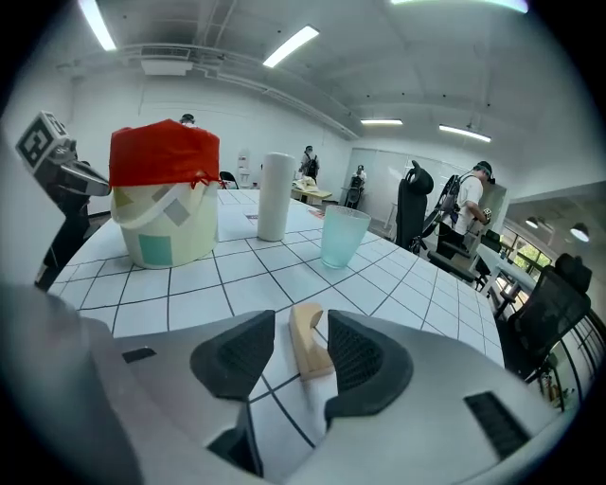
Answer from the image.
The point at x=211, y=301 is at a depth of 142 millimeters.
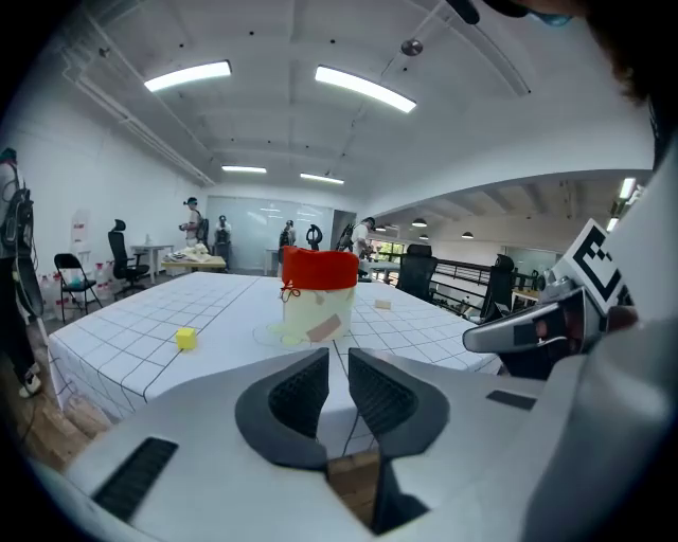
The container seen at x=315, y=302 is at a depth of 314 millimeters.
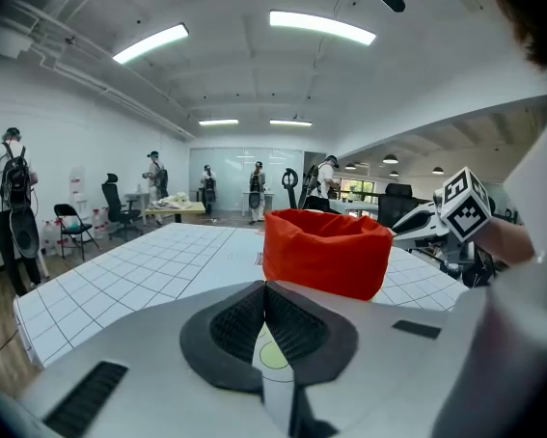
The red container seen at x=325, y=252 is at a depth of 132 millimeters.
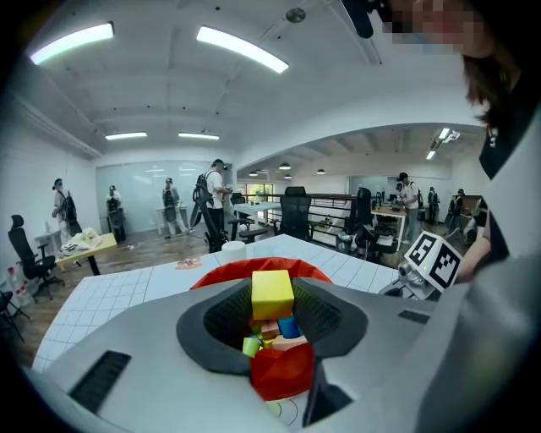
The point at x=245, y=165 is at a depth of 4803 millimeters.
